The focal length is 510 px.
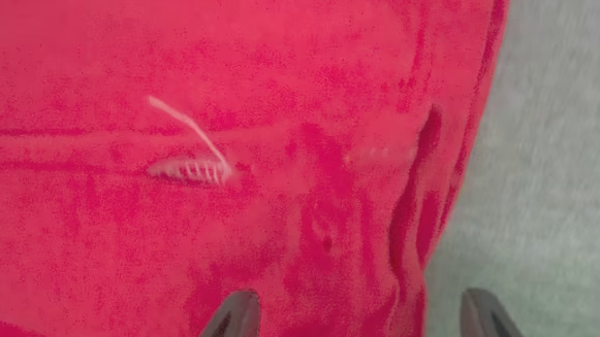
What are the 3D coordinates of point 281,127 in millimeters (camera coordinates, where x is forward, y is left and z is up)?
(134, 4, 10)

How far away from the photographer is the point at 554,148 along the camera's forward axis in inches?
5.15

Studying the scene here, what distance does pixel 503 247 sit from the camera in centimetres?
12.7

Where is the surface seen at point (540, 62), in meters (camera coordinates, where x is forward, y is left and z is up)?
(0.138, -0.066, 0.029)

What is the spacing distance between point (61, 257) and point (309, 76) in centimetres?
8.3

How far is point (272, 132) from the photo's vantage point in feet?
0.440

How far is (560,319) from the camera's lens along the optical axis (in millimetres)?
121

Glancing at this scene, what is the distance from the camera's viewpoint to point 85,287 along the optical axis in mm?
139

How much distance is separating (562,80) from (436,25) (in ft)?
0.126

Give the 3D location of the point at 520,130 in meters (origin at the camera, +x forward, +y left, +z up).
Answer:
(0.134, -0.060, 0.010)

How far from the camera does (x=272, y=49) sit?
0.460 ft

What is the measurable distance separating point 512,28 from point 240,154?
0.083 metres

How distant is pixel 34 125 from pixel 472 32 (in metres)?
0.123

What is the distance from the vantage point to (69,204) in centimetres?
14.5

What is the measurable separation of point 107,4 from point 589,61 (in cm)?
13.6

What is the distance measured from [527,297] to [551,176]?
0.032 metres

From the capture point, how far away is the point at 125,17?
0.504ft

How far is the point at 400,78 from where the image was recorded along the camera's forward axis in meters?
0.132
